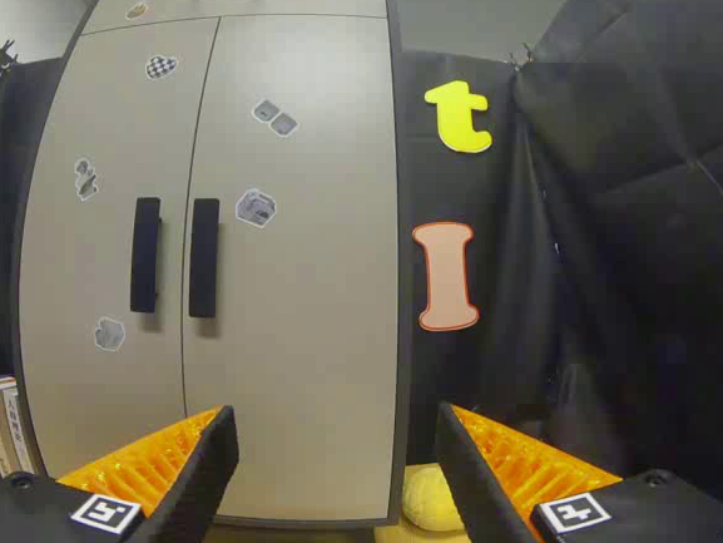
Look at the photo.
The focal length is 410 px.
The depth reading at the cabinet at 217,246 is 41.3 cm.
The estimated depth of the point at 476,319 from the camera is 111.4 cm.
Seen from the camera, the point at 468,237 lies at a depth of 110.7 cm.
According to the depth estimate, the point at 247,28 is 46.5 cm from the camera.
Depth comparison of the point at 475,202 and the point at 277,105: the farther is the point at 475,202.
